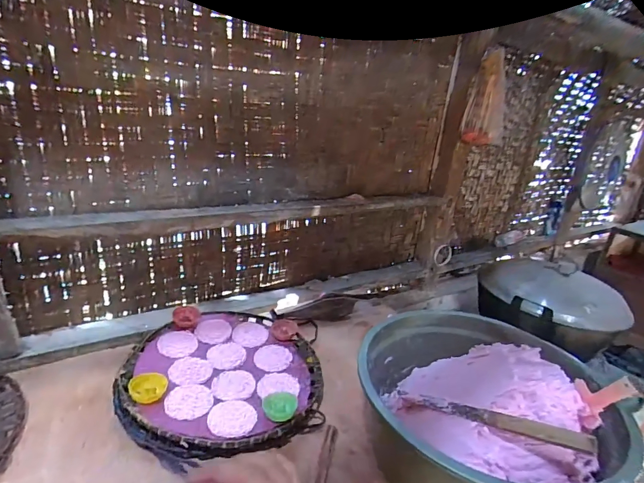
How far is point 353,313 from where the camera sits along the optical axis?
0.95m

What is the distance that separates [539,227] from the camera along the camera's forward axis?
71.98 inches

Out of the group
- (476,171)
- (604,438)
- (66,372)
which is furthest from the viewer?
(476,171)

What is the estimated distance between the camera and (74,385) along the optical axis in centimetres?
70.9

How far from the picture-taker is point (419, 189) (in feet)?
4.35

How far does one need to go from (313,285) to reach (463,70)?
809mm

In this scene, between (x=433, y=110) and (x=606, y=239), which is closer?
(x=433, y=110)

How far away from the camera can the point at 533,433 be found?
477 millimetres

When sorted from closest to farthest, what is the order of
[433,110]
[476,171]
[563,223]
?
1. [433,110]
2. [476,171]
3. [563,223]

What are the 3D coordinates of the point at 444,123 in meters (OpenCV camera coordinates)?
(0.405, -0.387, 1.216)

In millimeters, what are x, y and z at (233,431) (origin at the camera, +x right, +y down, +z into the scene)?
(-145, 313, 607)

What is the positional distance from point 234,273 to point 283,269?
0.526 ft

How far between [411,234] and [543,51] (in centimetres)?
78.3

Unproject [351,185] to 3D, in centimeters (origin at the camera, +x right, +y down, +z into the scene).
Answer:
(10.1, -19.0, 124.9)

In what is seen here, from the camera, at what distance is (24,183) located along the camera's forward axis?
79.6 centimetres

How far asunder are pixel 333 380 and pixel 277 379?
0.18 m

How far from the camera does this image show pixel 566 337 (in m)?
1.14

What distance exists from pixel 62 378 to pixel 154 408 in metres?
0.24

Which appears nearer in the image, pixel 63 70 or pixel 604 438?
pixel 604 438

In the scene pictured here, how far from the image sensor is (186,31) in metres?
0.86

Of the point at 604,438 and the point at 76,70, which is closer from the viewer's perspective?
the point at 604,438

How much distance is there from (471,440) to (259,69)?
929 millimetres

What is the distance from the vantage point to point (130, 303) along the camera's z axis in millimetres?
972
